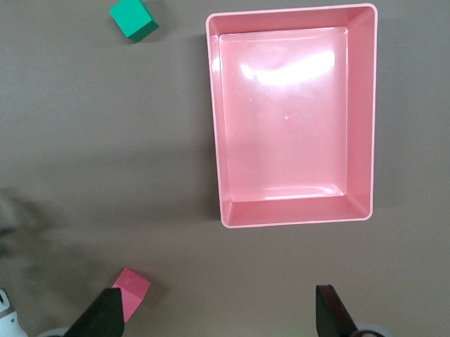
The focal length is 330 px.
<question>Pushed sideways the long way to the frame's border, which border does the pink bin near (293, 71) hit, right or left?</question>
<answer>left</answer>
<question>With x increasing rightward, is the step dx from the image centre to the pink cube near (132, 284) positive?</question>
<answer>no</answer>
